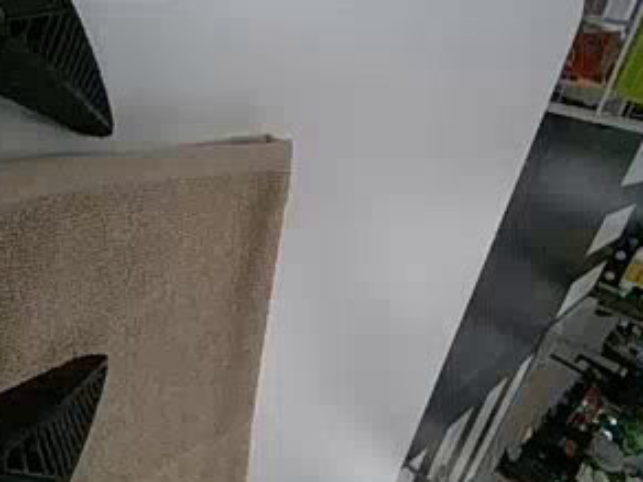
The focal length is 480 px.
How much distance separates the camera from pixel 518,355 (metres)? approximately 5.332 metres
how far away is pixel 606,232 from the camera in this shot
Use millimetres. approximately 6120 millimetres
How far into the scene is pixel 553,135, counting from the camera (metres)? approximately 3.200 metres
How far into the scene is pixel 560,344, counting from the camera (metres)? approximately 6.917 metres
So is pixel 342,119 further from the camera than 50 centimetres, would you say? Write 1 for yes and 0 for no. 0
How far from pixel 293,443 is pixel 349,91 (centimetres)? approximately 30.4 centimetres
